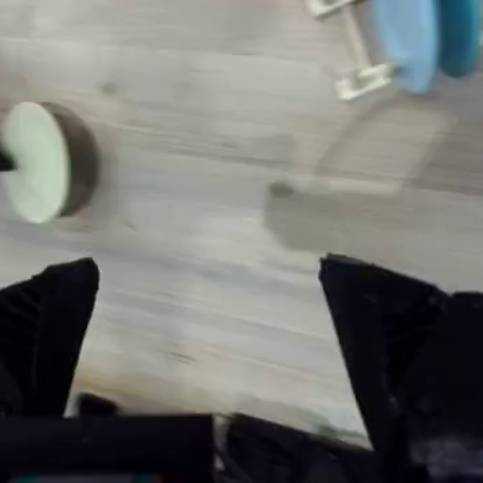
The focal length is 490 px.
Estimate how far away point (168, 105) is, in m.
0.445
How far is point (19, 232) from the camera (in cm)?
52.3
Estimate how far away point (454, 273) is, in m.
0.400
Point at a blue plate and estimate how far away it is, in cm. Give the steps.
Pixel: (463, 46)
Endpoints: (440, 38), (480, 38)
Apparent size = 480 - 440 = 40 px
Physical size ~ 2.2 cm
Depth = focal length * physical size / apparent size = 490 * 2.2 / 40 = 26.9 cm
